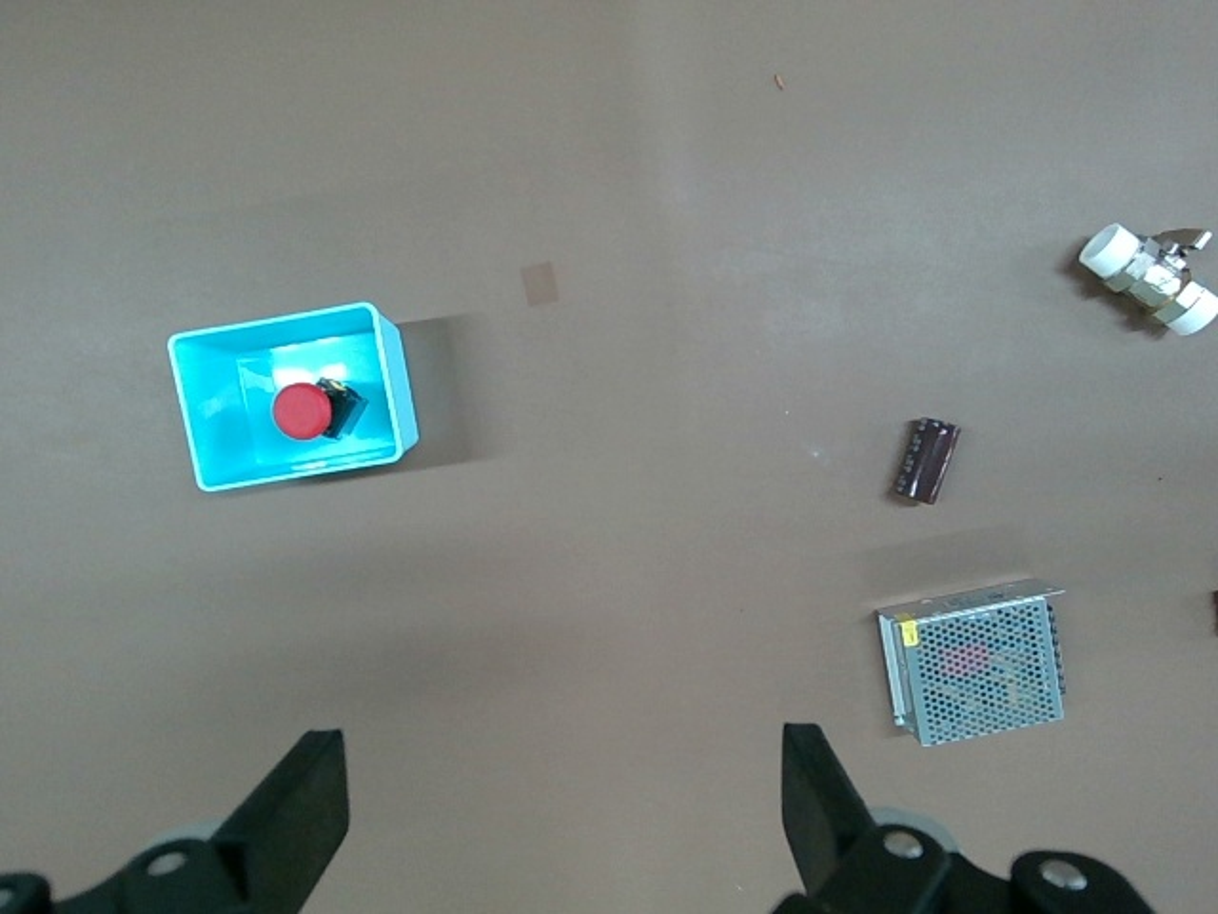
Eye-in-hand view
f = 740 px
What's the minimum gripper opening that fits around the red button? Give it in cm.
4 centimeters
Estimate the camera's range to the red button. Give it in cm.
49 centimeters
